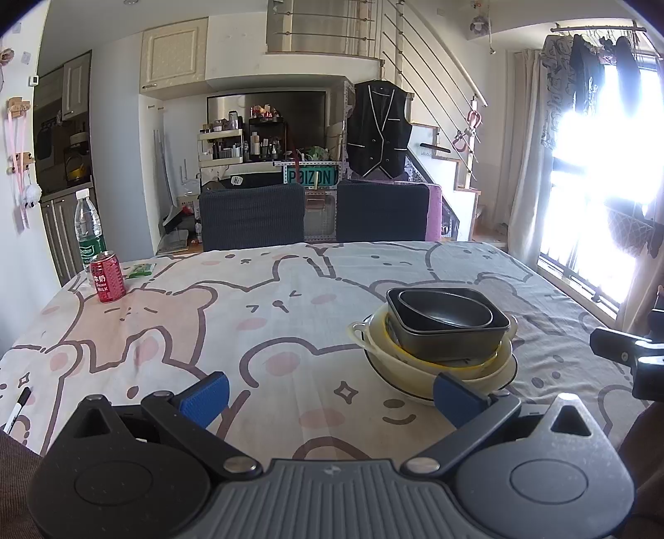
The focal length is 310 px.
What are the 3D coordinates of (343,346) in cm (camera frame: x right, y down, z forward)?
(1.7, 6.1, 42.9)

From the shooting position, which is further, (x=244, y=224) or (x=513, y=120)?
(x=513, y=120)

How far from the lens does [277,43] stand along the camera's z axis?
1.52 metres

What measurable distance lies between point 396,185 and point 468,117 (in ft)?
5.01

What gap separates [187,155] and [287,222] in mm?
1782

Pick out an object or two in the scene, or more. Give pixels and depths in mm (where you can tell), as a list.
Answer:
- cream two-handled bowl [403, 364]: 299 mm
- marker [16, 408]
- green packet [139, 270]: 638 mm
- small dark oval bowl [444, 311]: 375 mm
- red can [107, 277]: 493 mm
- dark square pan [452, 338]: 294 mm

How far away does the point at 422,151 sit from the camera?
2049 millimetres

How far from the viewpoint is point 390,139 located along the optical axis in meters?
1.91

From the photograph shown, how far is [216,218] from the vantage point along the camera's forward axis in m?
1.01

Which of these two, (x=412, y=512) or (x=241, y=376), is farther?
(x=241, y=376)

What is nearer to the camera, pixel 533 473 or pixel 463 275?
pixel 533 473

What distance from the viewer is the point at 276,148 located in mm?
2005

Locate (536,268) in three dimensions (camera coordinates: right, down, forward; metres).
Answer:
(1.996, -0.335, 2.515)

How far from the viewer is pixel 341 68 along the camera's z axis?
1.65 metres

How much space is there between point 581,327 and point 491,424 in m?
0.59

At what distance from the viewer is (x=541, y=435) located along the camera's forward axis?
0.06 metres

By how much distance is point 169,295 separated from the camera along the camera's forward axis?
1.780ft

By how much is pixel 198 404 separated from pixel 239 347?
32.2 cm
